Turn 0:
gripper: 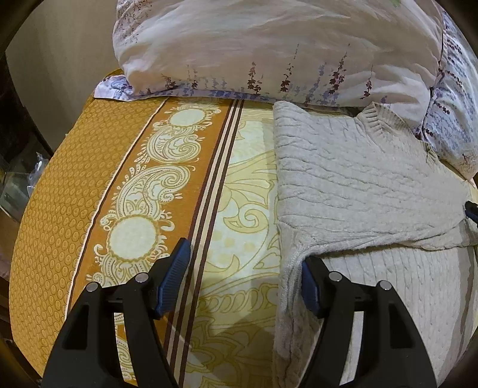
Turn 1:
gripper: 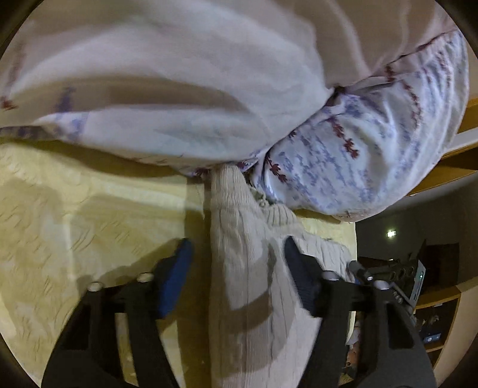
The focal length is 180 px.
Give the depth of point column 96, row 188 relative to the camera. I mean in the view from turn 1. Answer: around 3 inches
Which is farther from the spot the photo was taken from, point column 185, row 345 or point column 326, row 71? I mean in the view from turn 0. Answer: point column 326, row 71
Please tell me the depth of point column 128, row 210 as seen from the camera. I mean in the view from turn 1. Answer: around 4 inches
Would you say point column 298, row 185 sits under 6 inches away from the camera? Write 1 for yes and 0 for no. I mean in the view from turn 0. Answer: 1
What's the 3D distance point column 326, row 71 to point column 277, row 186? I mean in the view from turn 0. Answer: around 6 inches
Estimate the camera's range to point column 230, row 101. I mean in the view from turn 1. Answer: around 3 inches
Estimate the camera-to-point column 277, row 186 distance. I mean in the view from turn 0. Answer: around 6 inches
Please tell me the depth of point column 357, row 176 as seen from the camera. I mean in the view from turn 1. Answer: around 6 inches
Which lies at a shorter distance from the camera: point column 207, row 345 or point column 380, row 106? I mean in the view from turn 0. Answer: point column 207, row 345
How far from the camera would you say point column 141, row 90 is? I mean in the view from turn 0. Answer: around 8 inches
